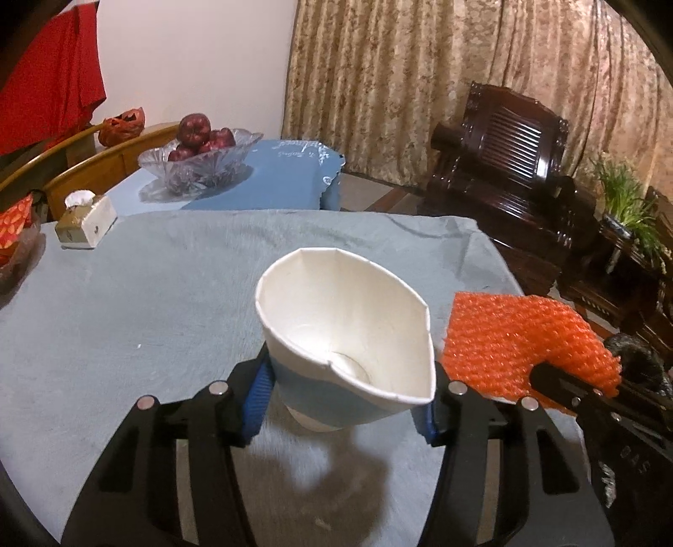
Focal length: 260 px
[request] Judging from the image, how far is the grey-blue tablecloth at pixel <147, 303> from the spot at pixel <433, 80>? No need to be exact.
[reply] ~2.04m
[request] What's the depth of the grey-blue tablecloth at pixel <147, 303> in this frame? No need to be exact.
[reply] I'd estimate 0.21m.
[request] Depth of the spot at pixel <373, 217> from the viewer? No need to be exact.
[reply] 0.33m.
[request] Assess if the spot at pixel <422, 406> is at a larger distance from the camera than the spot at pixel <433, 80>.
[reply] Nope
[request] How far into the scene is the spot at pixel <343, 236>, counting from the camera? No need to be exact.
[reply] Around 0.30m.
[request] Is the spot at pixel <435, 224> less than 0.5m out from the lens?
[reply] Yep
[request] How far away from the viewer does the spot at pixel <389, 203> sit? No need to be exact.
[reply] Roughly 1.65m.
